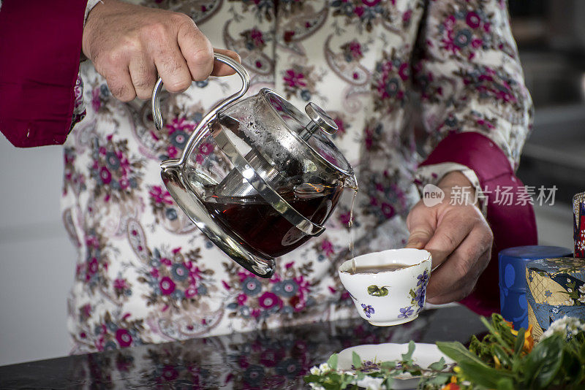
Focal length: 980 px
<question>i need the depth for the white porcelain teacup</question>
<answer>87.3 cm</answer>
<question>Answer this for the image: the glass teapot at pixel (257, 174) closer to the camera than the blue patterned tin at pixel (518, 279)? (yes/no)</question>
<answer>Yes</answer>
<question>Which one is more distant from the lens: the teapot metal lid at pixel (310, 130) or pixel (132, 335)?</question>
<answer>Pixel (132, 335)</answer>
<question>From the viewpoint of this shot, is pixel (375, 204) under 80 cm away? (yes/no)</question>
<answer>No</answer>
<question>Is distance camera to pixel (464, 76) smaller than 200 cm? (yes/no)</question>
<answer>Yes</answer>
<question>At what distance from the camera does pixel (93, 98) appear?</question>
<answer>108.9 cm</answer>
